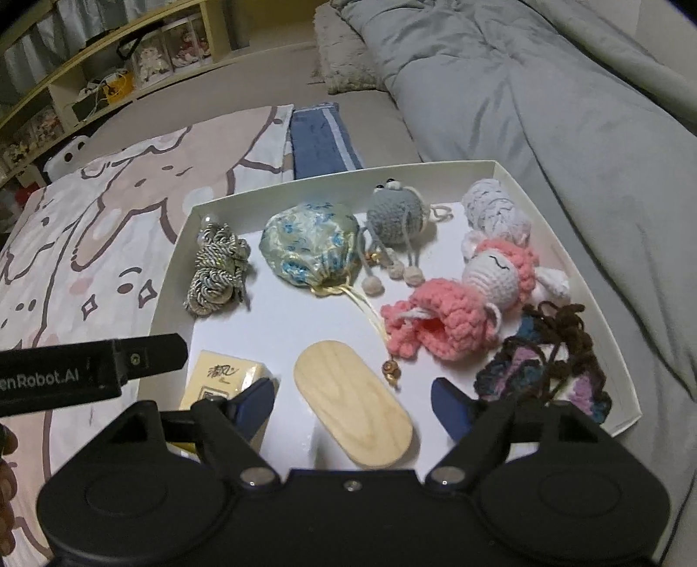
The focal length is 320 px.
**Question:** Taking 0.1 m as the threshold, is the white shallow box at <546, 243> beyond it from the camera?
**Answer:** Yes

**Question:** Compare the depth of the grey crochet toy at <394, 216> and the yellow tissue pack at <222, 382>; which is closer to the camera?
**Answer:** The yellow tissue pack is the nearer one.

**Question:** How far apart are the spot at pixel <479, 49> and the yellow tissue pack at <222, 382> in real space, point to point?
**Answer:** Somewhere around 0.591 m.

**Question:** Taking depth into account, what's the distance between the grey crochet toy at <394, 216> and the white shallow box at <546, 243>?
**Answer:** 0.130 m

**Question:** Estimate the camera's range to the spot at pixel <479, 49>.
**Answer:** 0.388 m or so.

**Question:** Which is closer: the spot at pixel <467, 171>, the spot at pixel <411, 118>?
**Answer:** The spot at pixel <467, 171> is nearer the lens.

**Question:** which one is more distant the spot at pixel <383, 337> or the spot at pixel <267, 158>
**Answer:** The spot at pixel <267, 158>, it's more distant.

**Question:** Looking at this photo, what's the depth of the spot at pixel <256, 295>?
**Answer:** Close to 0.273 m.

